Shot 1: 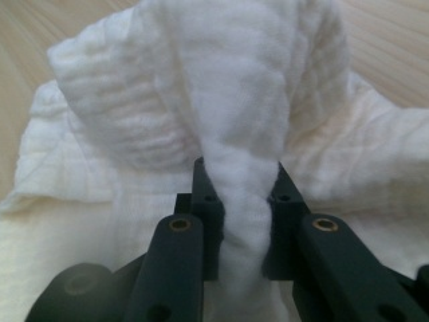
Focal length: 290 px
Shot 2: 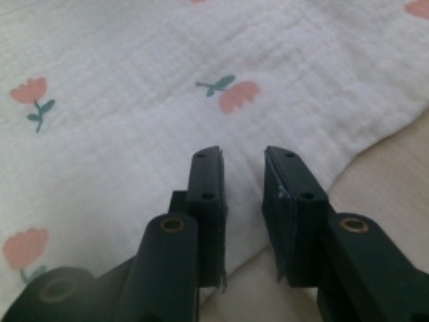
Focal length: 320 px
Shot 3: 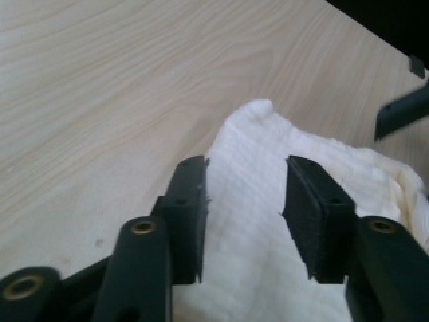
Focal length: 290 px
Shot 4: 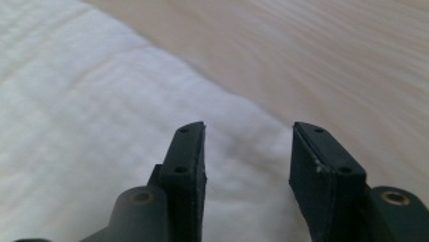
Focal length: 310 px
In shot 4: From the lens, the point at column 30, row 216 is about 13.5 centimeters away.
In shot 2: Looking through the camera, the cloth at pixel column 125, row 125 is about 13.5 centimeters away.
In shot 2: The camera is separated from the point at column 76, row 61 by 15.7 centimeters.
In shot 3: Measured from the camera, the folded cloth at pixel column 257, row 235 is 12.3 centimeters away.
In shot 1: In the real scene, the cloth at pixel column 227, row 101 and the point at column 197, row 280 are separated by 5.2 centimeters, point to point.
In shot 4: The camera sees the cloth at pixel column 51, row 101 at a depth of 16.7 centimeters.
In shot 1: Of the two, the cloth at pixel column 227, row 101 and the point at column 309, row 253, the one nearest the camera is the point at column 309, row 253.
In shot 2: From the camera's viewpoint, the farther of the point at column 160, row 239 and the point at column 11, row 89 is the point at column 11, row 89.
